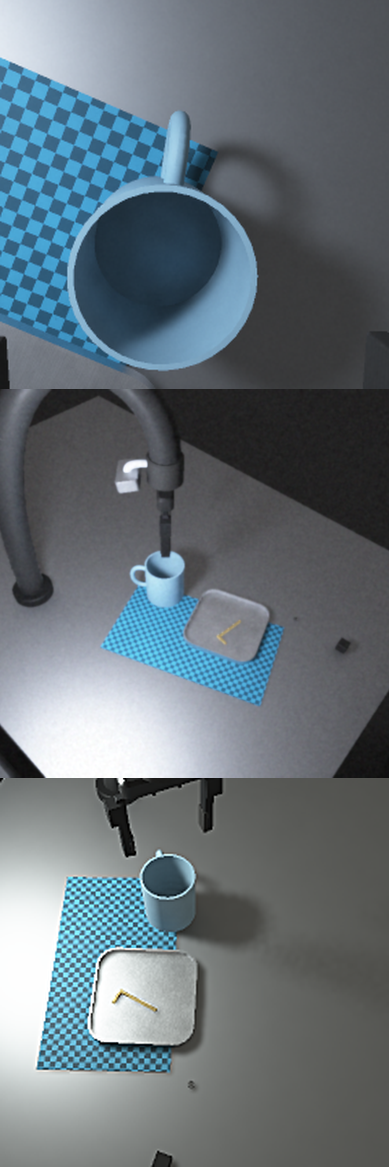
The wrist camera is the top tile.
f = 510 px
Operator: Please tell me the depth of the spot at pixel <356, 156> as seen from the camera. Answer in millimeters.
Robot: Its depth is about 344 millimeters.
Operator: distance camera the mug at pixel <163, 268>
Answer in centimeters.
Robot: The depth is 33.1 centimeters.
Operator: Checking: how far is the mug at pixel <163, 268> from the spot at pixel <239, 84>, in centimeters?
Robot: Somewhere around 12.6 centimeters.
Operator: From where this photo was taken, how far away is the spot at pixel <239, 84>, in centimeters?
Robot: It's about 33.4 centimeters away.
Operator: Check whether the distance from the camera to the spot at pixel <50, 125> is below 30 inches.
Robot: yes
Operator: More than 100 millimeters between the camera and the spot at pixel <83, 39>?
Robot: yes
